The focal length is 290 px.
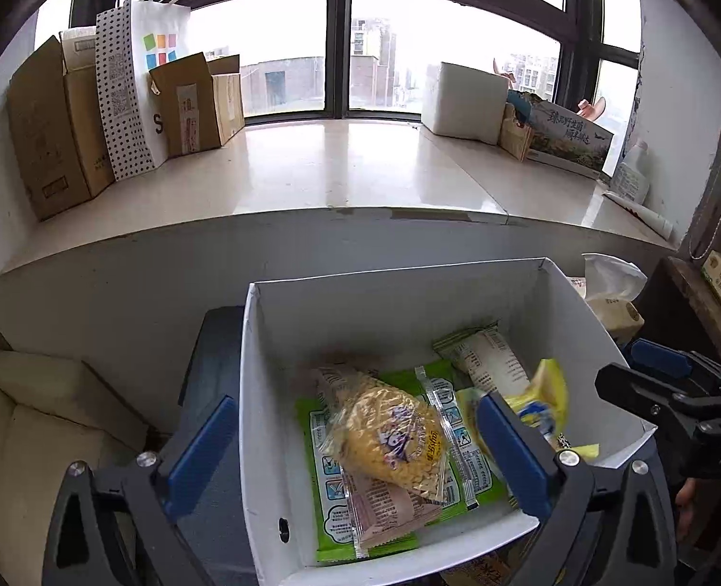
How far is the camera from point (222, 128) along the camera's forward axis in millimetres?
479

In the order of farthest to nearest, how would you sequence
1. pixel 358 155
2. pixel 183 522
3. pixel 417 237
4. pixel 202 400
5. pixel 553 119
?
1. pixel 553 119
2. pixel 358 155
3. pixel 417 237
4. pixel 202 400
5. pixel 183 522

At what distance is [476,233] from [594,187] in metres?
0.492

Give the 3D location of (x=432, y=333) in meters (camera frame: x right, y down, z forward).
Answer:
(0.074, 0.040, 0.291)

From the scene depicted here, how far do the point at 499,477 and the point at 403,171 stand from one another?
0.374 meters

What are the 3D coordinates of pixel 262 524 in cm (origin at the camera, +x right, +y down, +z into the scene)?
(-5.1, 11.8, 11.0)

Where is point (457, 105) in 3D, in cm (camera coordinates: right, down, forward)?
(20.9, -41.1, 51.9)

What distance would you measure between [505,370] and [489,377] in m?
0.018

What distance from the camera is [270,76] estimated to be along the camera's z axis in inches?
23.62

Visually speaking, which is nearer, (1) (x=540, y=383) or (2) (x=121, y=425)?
(1) (x=540, y=383)

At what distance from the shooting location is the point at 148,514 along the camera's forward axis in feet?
0.127

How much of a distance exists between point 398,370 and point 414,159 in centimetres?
32.2

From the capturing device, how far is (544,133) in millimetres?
490

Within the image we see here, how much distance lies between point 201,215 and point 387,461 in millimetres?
291

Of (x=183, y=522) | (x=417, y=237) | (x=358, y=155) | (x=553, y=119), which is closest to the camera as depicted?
(x=183, y=522)

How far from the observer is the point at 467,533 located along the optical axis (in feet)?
0.550

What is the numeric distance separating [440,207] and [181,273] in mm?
308

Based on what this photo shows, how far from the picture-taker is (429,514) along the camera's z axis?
6.78 inches

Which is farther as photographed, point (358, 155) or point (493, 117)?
point (493, 117)

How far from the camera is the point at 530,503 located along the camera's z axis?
0.188 feet

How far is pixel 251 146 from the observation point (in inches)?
18.69

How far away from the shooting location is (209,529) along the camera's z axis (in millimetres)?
164

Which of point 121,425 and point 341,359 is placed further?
point 121,425
